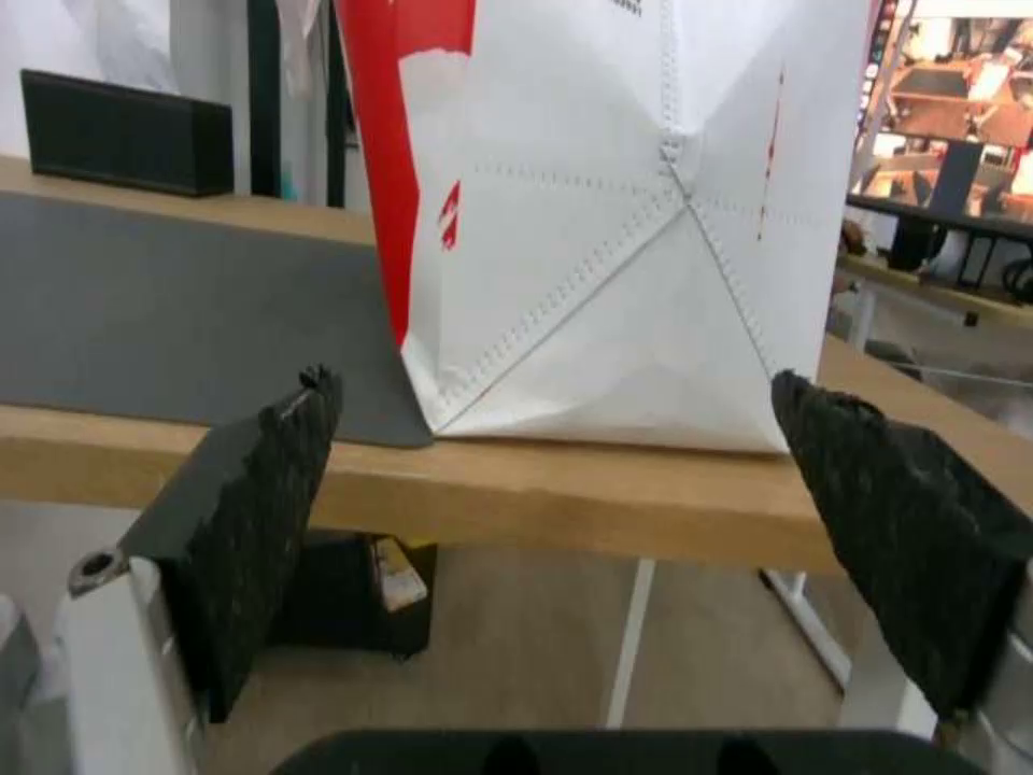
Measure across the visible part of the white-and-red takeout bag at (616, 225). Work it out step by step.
Actual size ≈ 22.5 cm
Edge pixels: (376, 225), (838, 225)
Apparent size = 838 − 376 = 462 px
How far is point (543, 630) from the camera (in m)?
1.355
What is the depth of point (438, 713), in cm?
111.1
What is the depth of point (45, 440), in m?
0.207
